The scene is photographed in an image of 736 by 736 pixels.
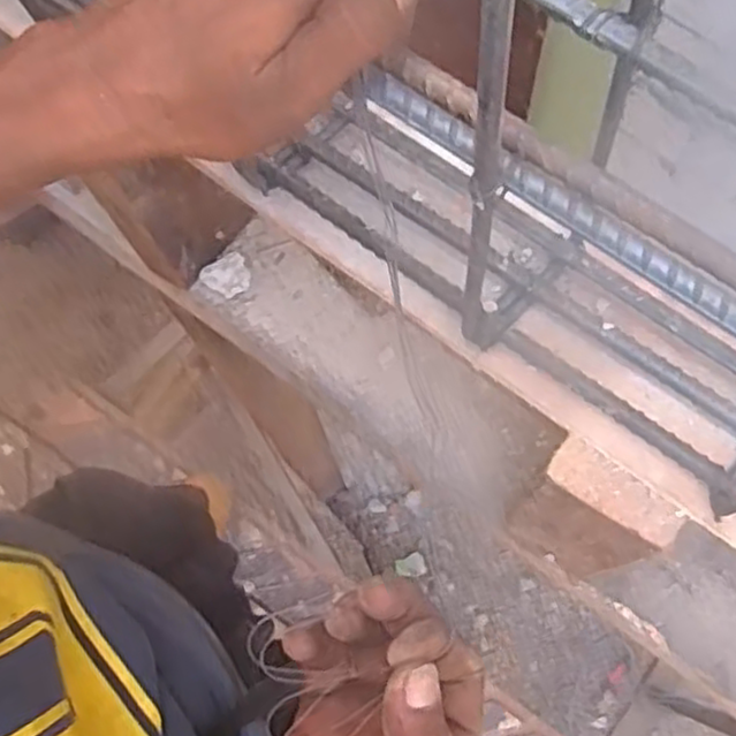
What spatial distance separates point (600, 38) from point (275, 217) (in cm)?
23.3

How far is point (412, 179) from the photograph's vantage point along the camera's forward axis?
0.480 metres

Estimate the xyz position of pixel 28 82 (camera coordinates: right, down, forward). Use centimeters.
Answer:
(-11.5, -9.7, 28.8)

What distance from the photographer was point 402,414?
2.333 feet

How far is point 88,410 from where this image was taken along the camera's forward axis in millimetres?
1395

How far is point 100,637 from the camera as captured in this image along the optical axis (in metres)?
0.404

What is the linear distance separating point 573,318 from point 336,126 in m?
0.183

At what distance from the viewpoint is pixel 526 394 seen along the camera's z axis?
0.444 metres

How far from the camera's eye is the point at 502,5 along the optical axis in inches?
7.64

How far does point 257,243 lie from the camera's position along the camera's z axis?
773 millimetres

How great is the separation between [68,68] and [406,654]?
235 mm

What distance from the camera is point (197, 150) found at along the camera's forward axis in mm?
293

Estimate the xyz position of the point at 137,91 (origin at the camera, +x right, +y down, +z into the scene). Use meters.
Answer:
(-0.077, -0.094, 0.284)

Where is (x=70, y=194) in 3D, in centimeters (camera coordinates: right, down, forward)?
(-27.9, -16.4, 79.6)

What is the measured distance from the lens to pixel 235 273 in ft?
2.460

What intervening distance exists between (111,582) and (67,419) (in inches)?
39.42

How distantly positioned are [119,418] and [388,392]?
815 millimetres
